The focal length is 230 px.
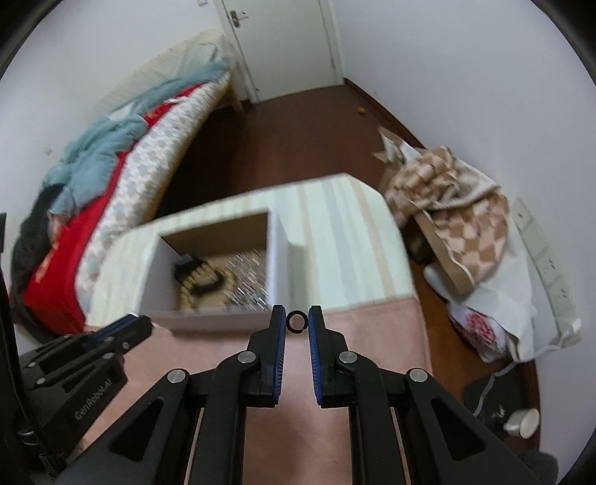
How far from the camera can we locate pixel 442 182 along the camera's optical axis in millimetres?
521

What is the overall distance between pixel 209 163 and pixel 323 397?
1.560 metres

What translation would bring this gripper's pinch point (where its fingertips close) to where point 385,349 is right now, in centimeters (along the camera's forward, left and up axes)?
(8.2, -9.2, -6.3)

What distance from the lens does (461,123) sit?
57.0 centimetres

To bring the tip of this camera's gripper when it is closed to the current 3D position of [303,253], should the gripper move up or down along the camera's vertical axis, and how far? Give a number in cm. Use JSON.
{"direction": "up", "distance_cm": 3.7}

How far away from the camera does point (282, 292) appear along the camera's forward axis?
0.227m

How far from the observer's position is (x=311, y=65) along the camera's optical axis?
1.606 m

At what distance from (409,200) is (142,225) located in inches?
28.98

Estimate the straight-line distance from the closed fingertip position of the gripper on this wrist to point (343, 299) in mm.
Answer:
134

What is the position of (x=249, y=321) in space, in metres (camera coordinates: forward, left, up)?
(0.222, 0.048, -0.068)

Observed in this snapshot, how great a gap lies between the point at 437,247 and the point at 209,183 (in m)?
1.186

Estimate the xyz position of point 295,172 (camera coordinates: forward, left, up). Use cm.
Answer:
(110.3, 0.3, 40.7)

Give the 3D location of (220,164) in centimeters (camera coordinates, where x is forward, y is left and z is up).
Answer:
(131.2, 47.3, 55.6)

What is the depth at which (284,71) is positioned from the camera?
164.9cm

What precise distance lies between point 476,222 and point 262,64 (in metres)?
2.118

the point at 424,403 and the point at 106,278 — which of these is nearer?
the point at 424,403

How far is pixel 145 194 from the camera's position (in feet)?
1.806

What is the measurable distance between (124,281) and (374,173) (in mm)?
1045

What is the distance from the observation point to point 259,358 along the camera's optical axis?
7.4 centimetres

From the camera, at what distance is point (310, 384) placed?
20.9 centimetres

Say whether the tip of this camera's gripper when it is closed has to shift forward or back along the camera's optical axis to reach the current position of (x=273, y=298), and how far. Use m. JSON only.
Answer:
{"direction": "forward", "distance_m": 0.065}

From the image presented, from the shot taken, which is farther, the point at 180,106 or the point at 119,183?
the point at 180,106

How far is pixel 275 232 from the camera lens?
239mm

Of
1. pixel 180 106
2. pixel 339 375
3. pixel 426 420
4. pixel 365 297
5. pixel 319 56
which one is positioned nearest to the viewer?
pixel 426 420

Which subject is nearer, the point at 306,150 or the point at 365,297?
the point at 365,297

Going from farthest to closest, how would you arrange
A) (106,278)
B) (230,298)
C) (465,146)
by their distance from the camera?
(465,146) → (106,278) → (230,298)

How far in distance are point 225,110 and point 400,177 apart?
6.635ft
